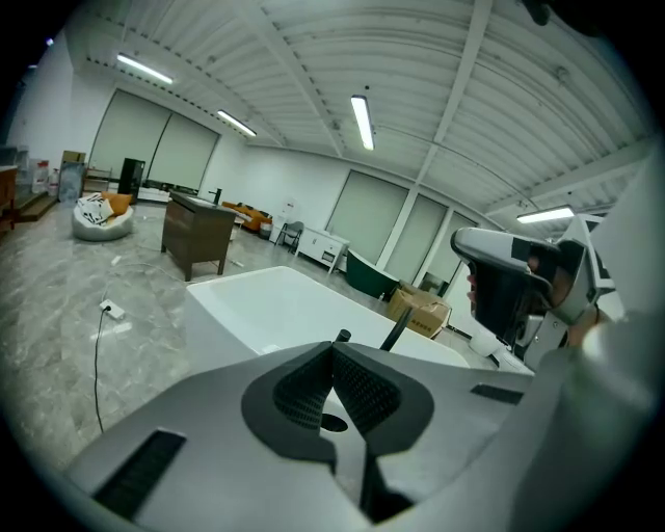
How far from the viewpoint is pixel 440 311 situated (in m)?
2.101

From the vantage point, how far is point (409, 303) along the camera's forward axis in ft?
7.203

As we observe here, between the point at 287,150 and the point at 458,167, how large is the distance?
4463mm

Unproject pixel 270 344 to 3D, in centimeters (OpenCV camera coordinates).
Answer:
(-19.5, 25.1, 45.7)

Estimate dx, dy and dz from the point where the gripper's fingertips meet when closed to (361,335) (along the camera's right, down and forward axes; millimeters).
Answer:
(171, 367, 797)

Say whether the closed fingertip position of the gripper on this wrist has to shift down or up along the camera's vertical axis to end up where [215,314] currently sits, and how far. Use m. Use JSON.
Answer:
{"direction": "down", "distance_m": 0.108}

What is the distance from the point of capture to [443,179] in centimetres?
272.9

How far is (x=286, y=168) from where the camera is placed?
4124 millimetres

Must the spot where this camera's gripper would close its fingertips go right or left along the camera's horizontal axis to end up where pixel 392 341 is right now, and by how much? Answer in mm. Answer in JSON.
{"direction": "right", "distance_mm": 133}

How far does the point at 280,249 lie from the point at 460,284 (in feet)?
14.711

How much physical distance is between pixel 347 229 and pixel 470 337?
437.8 cm

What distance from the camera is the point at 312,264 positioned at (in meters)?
3.631

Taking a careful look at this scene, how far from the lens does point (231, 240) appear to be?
111.86 inches

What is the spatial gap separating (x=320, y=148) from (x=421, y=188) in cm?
277.6

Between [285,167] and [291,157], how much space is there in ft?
1.194

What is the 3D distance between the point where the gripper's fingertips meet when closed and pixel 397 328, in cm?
29.2

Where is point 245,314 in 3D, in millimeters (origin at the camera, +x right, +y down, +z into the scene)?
(-388, 218, 644)

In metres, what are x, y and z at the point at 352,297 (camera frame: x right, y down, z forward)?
(0.381, 0.572, 2.807)

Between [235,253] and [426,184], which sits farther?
[426,184]

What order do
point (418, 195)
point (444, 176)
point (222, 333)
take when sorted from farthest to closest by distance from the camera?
point (418, 195) > point (444, 176) > point (222, 333)

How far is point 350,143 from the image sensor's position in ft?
10.093

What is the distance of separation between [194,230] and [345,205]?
3.390 metres

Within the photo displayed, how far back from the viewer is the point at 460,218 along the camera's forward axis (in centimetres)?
310.8

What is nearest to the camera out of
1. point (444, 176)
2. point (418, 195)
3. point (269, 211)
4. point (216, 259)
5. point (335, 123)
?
point (216, 259)

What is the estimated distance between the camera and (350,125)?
2382 millimetres

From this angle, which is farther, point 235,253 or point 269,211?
point 269,211
